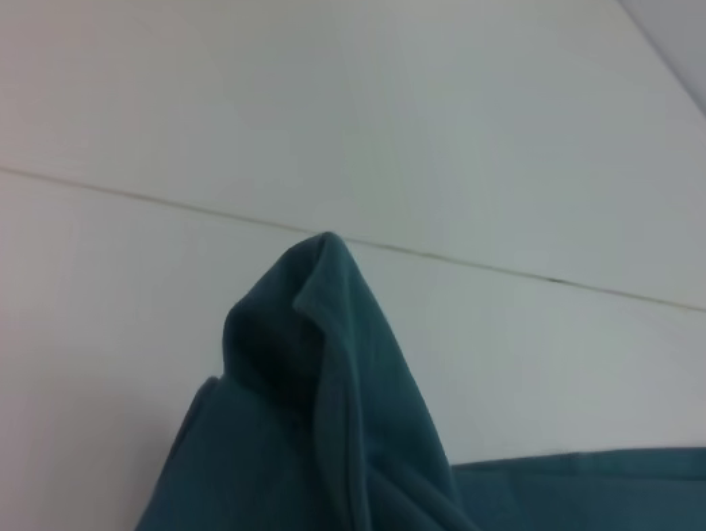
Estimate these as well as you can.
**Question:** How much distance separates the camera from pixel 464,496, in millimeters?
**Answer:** That's 363 millimeters.

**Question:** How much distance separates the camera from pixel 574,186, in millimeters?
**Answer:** That's 671 millimeters.

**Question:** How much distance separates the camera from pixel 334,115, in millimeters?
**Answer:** That's 535 millimeters.

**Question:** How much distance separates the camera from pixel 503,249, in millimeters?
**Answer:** That's 541 millimeters.

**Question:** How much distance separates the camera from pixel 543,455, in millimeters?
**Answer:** That's 423 millimeters.

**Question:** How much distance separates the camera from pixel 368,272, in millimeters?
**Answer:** That's 444 millimeters.

